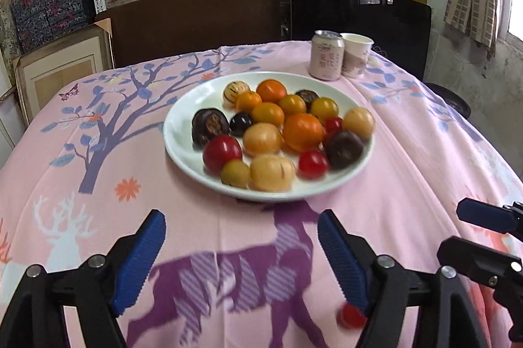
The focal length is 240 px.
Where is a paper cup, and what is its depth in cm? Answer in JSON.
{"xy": [358, 45], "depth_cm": 39.1}
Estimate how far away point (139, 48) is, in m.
0.984
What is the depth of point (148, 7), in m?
0.899
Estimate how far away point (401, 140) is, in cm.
28.8
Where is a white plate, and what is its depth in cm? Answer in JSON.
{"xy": [206, 95], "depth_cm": 34.5}
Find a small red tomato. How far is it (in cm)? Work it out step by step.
Pixel: (221, 149)
Edges: (204, 163), (238, 142)
Apparent size = √((238 - 204)² + (163 - 142)²) = 40 px
Physical size ≈ 3.9 cm
Distance = focal length · physical size / apparent size = 240 · 3.9 / 40 = 23.4 cm
